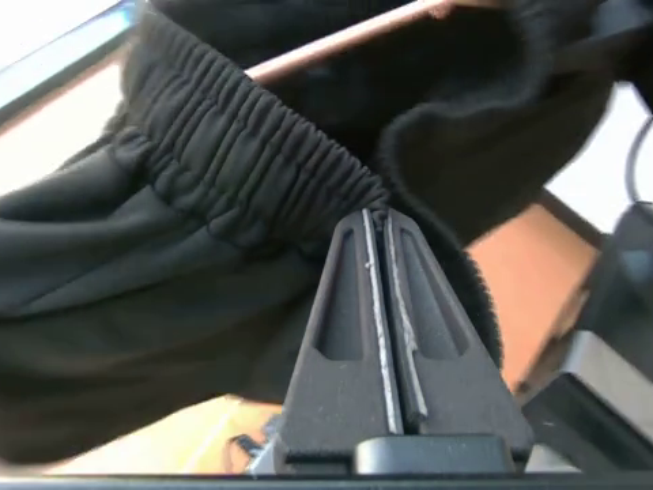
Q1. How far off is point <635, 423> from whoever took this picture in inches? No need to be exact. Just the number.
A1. 16

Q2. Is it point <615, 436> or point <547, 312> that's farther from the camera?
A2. point <547, 312>

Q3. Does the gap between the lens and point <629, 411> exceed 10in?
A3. Yep

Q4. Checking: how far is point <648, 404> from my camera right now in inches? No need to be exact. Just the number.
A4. 16

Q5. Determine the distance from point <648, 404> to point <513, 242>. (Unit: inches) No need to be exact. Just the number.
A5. 45

